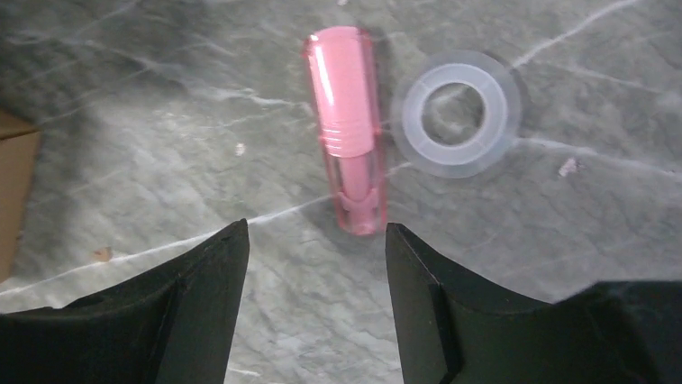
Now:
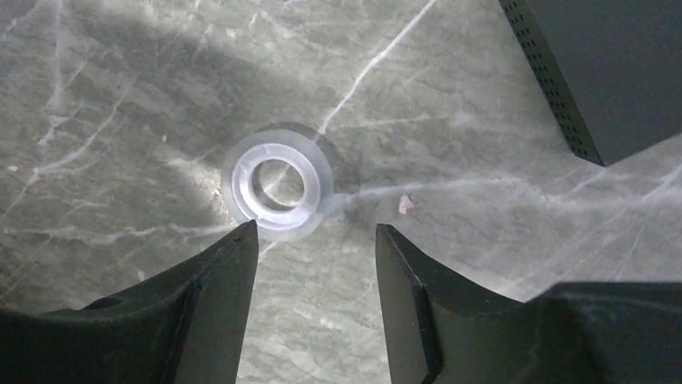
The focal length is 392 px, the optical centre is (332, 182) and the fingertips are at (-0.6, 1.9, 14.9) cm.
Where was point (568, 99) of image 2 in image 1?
out of view
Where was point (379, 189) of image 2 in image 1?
[551, 143]
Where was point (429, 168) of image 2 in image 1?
[612, 138]
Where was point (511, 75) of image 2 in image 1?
out of view
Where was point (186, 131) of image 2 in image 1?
[372, 2]
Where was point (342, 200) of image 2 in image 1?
[508, 141]
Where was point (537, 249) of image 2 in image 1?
[670, 253]
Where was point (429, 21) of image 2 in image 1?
out of view
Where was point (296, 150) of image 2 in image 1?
[492, 79]
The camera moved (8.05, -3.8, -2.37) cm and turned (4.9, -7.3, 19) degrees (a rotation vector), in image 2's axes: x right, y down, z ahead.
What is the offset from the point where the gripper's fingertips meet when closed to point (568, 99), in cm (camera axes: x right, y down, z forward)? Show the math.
In image 1: out of view, so can't triangulate
Depth by eye ≈ 13.4 cm
Right of the camera = (x - centre x) · depth / focal length = (568 - 332) · 13.4 / 392 = 8.1 cm
Down from the camera = (y - centre y) · depth / focal length = (99 - 182) · 13.4 / 392 = -2.8 cm
From the fingertips = (right, down, depth) - fingertips = (8.1, -2.8, 13.4) - (-0.6, 1.9, 14.9) = (8.7, -4.7, -1.5) cm
Between the fingers? no
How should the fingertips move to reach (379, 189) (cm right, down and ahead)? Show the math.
In image 1: (551, 143)
Lens distortion: small
Corrected for the turn = (551, 143) rotated by (-4.9, 7.3, -19) degrees = (596, 92)
Shift in x = 596 - 379 = 217 px
Pixels from centre = 596 - 332 = 264 px
Depth = (focal length · move right - pixels from centre · move ahead) / shift = (392 · 8.05 - 264 · (-2.37)) / 217 = (3155.6 - (-625.68)) / 217 = 3781.28 / 217 = 17.4 cm
Right of the camera = (x - centre x) · depth / focal length = (379 - 332) · 17.4 / 392 = 2.1 cm
Down from the camera = (y - centre y) · depth / focal length = (189 - 182) · 17.4 / 392 = 0.3 cm
From the fingertips = (right, down, depth) - fingertips = (2.1, 0.3, 17.4) - (-0.6, 1.9, 14.9) = (2.7, -1.6, 2.5) cm
Between the fingers? no
